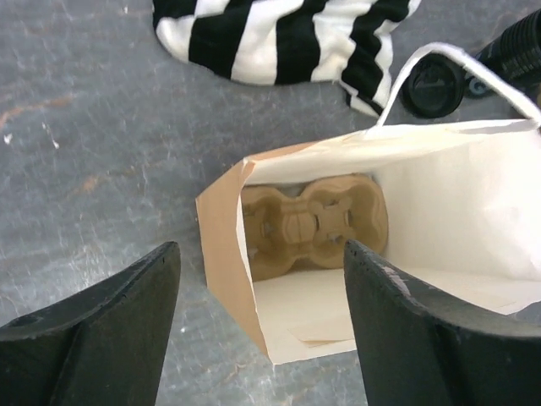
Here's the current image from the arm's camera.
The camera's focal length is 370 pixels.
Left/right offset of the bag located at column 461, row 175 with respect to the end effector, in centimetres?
Right: 17.1 centimetres
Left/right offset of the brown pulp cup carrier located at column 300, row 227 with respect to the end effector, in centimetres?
Right: 4.4 centimetres
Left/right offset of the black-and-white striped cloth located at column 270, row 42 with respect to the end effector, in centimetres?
Right: 1.1 centimetres
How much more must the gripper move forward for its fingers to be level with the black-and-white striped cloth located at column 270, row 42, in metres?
0.353 metres
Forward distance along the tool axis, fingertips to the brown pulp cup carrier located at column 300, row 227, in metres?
0.168 metres
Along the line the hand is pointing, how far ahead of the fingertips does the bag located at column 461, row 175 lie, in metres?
0.134 metres
